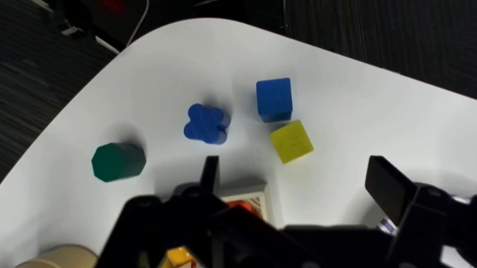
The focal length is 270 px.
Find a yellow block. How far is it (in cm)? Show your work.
Position in the image: (290, 140)
Opposite edges: (276, 149), (306, 134)
Apparent size = sqrt((306 - 276)**2 + (149 - 134)**2) = 34 px
Real size ~ 2.9 cm
Depth = focal length * real size / apparent size = 270 * 2.9 / 34 = 23.0 cm
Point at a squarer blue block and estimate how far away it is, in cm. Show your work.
Position in the image: (274, 89)
Opposite edges: (257, 102), (291, 98)
Apparent size = sqrt((291 - 257)**2 + (102 - 98)**2) = 34 px
Real size ~ 3.0 cm
Depth = focal length * real size / apparent size = 270 * 3.0 / 34 = 23.8 cm
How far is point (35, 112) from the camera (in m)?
1.163
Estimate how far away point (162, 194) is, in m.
0.311
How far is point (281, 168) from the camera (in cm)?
29.3
